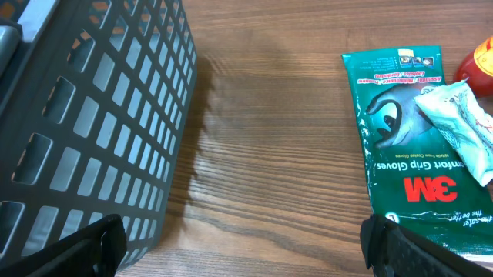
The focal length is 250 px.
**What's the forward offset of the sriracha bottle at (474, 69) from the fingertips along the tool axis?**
10.2 inches.

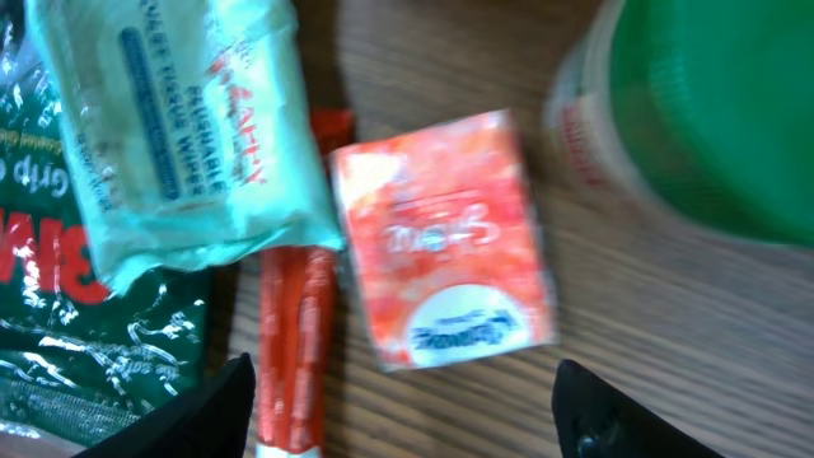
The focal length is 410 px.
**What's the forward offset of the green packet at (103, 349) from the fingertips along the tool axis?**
2.0 inches.

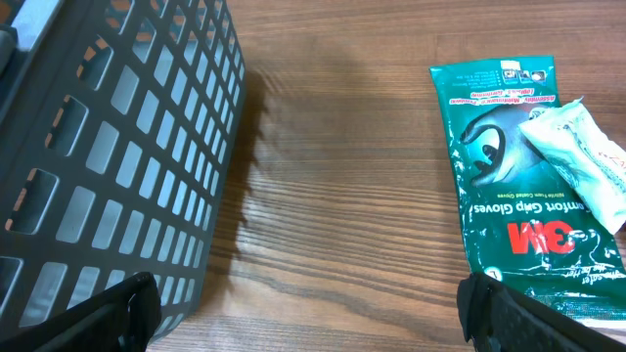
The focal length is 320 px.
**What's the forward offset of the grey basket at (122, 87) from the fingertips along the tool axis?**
4.3 inches.

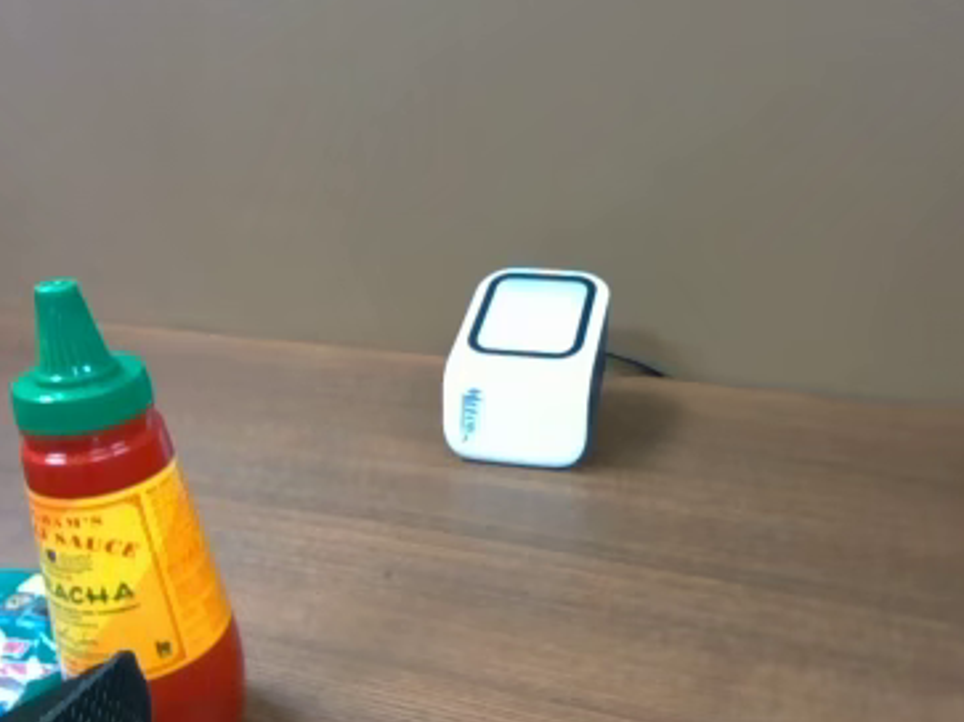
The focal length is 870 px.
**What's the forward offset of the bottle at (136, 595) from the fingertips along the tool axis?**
6.2 inches.

